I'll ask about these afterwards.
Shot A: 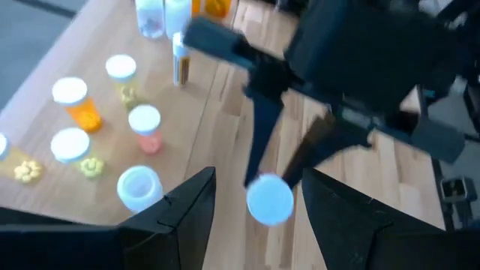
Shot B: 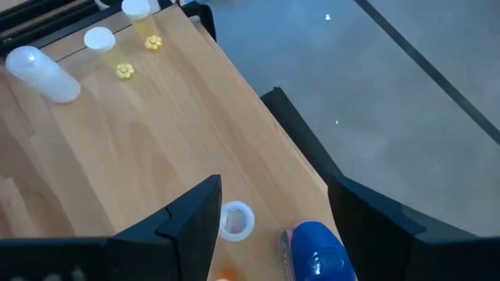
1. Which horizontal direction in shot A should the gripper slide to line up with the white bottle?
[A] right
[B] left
[B]
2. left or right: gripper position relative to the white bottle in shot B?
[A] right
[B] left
[A]
